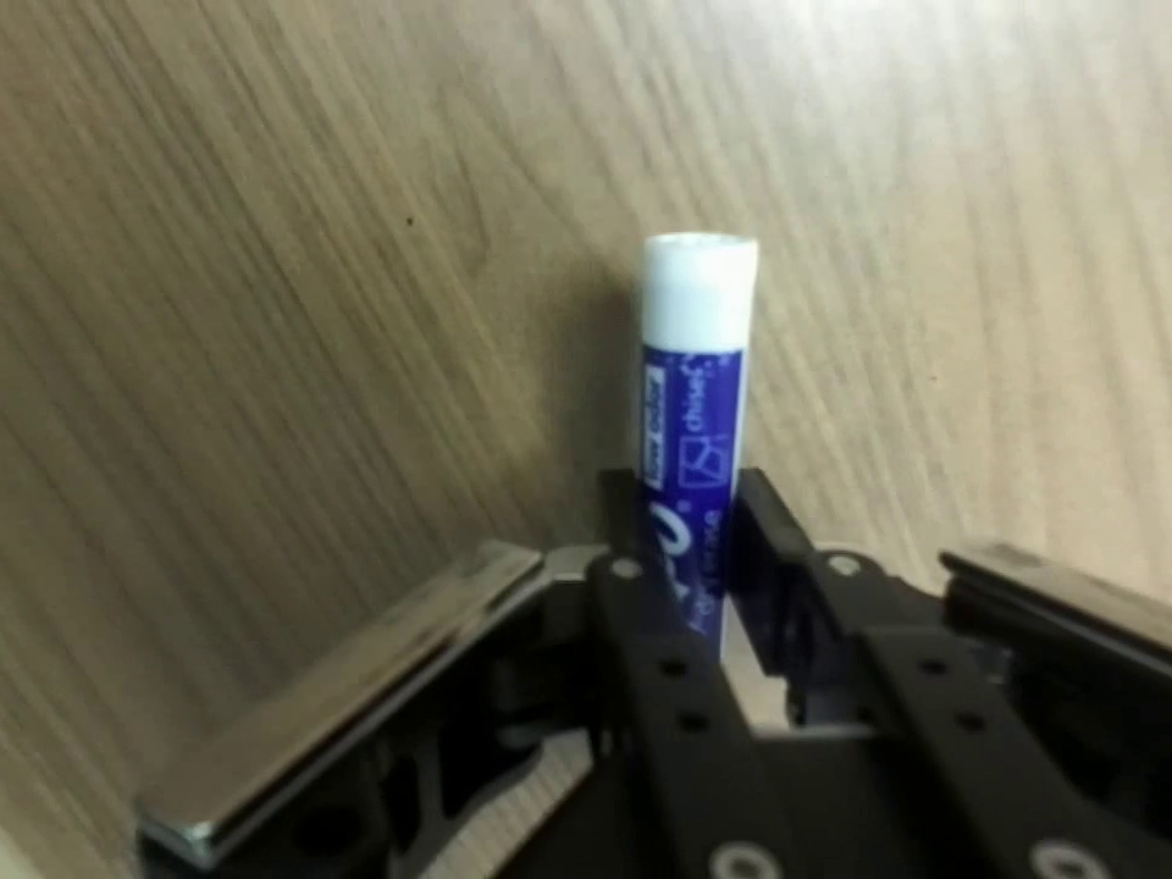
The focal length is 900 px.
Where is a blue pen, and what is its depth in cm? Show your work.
Pixel: (697, 416)
Edges: (642, 431), (741, 439)
Apparent size = √((741 − 642)² + (439 − 431)²) = 99 px
True size ≈ 1.7 cm
Distance = focal length × true size ÷ apparent size = 900 × 1.7 ÷ 99 = 15.5 cm
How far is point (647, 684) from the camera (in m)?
0.099
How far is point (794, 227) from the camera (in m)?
0.175
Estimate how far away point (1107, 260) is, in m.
0.177
